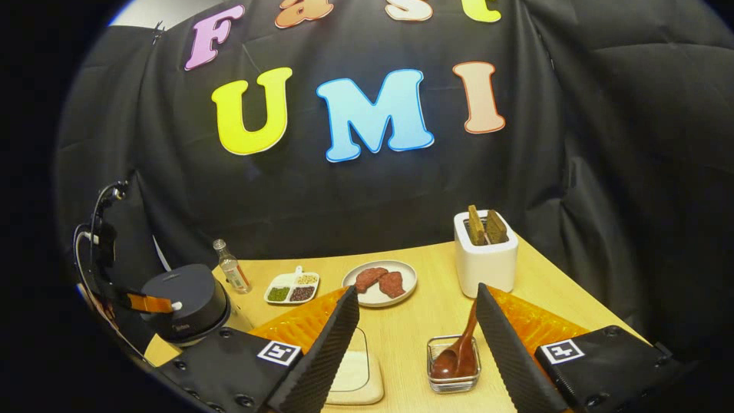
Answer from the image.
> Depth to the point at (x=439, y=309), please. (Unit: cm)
49.8 cm.
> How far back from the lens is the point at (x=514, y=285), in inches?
19.3 in.
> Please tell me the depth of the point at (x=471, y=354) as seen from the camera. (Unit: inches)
10.5 in.
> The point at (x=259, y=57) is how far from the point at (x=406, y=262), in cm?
97.7 cm.
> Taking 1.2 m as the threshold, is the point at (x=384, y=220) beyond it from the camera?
No.
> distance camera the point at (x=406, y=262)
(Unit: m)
0.734 m.
